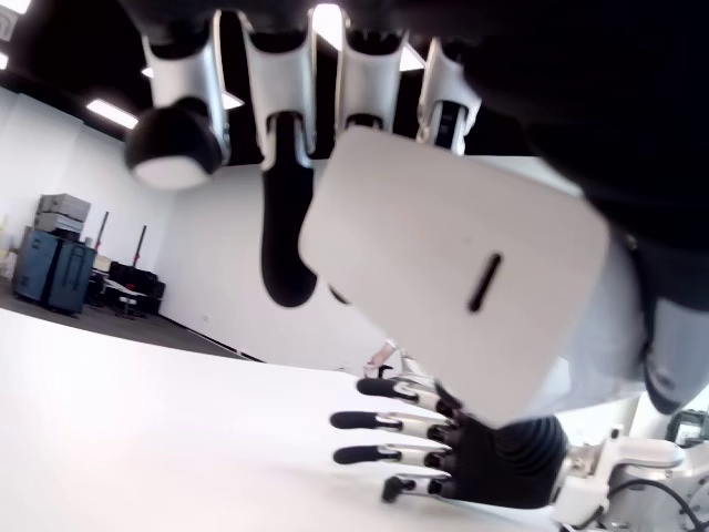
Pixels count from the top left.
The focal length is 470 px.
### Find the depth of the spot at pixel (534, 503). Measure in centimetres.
around 21.6 cm

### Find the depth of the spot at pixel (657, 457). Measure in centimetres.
around 17.7 cm

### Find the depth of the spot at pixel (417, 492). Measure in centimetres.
around 26.3 cm

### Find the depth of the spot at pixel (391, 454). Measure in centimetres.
around 27.0 cm

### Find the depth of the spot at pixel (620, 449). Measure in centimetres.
around 19.0 cm

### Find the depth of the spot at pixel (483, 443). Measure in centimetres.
around 23.6 cm

